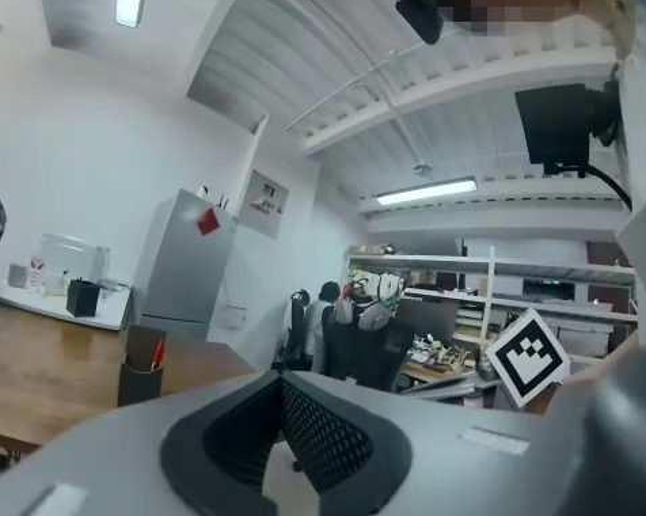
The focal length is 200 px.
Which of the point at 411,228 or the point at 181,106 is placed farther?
the point at 411,228

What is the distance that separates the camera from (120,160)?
1.089 m

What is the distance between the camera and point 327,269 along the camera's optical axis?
9.909 feet

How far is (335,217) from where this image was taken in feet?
10.412

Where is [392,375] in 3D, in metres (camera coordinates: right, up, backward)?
(0.406, -0.633, -1.029)

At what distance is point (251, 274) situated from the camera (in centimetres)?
192.3

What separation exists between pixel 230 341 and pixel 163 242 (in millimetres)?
1182

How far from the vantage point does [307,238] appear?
2.701 m

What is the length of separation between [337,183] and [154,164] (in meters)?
2.528

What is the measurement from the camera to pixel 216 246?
1318 mm

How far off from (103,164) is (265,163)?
5.002 ft

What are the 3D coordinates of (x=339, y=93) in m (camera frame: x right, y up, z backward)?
(0.226, 1.599, -1.746)

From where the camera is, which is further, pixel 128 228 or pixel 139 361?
pixel 128 228

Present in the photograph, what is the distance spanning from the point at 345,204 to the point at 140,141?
286.0 centimetres

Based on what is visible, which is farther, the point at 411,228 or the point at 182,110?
the point at 411,228

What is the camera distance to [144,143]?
4.041 ft

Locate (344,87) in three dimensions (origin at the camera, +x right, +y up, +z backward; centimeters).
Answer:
(25.2, 154.0, -161.1)

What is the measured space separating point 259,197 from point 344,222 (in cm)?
165.4

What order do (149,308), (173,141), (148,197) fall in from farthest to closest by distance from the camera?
(173,141) > (148,197) > (149,308)

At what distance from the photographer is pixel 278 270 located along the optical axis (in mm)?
2177

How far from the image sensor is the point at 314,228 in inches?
110.23

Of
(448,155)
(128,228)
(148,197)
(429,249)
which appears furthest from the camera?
(429,249)

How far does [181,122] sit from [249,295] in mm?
1836
